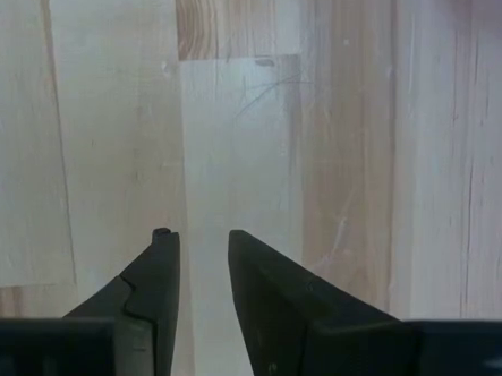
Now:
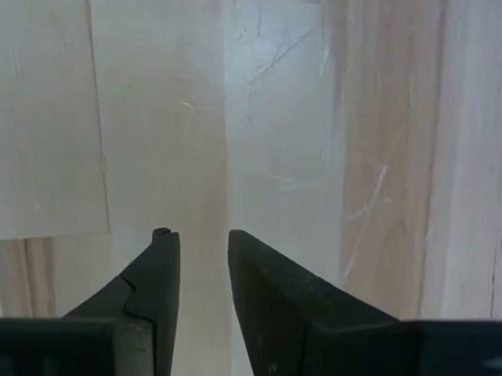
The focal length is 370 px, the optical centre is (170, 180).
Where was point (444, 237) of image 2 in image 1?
[408, 287]
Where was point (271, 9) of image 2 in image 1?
[227, 72]
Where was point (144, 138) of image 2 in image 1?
[108, 193]
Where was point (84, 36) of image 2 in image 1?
[50, 99]
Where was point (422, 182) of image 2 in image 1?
[382, 233]
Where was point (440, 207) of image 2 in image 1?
[401, 258]
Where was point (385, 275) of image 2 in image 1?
hidden
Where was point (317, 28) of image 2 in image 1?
[272, 89]
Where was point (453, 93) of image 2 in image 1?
[408, 147]
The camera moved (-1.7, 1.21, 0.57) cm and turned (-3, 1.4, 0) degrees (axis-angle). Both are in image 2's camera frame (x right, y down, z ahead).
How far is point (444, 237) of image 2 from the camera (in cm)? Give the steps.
In image 1: (408, 287)
Lens distortion: small
Without the rotation = (408, 287) rotated by (3, -1.4, 0) degrees = (392, 265)
Disparity in x = 392 - 444 = -52 px
Pixels from centre = 392 - 170 = 222 px
Depth = (focal length · move right - pixels from centre · move ahead) / disparity = (370 · (-1.7) - 222 · 0.57) / (-52) = (-629 - 126.54) / (-52) = -755.54 / (-52) = 14.5 cm
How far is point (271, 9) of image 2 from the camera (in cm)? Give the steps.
In image 1: (227, 72)
Lens distortion: small
Without the rotation = (227, 72) rotated by (3, -1.4, 0) degrees = (219, 51)
Disparity in x = 219 - 271 = -52 px
Pixels from centre = 219 - 170 = 49 px
Depth = (focal length · move right - pixels from centre · move ahead) / disparity = (370 · (-1.7) - 49 · 0.57) / (-52) = (-629 - 27.93) / (-52) = -656.93 / (-52) = 12.6 cm
